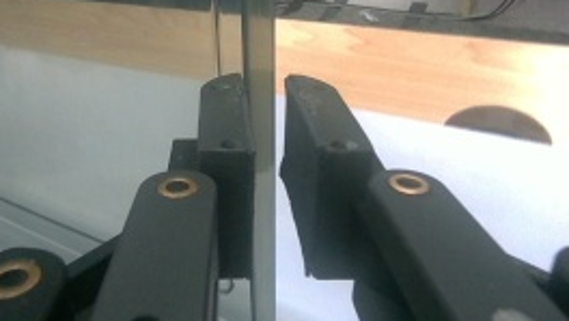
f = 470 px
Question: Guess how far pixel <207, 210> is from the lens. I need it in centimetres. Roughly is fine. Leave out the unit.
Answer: 7

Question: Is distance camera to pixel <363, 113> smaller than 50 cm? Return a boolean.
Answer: True

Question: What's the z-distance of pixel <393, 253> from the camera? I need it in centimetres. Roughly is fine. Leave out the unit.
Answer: 7

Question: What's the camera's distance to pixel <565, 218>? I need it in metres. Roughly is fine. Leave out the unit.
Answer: 0.19

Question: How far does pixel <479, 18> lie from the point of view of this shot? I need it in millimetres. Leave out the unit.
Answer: 1406

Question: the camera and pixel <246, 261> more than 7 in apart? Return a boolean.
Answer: False

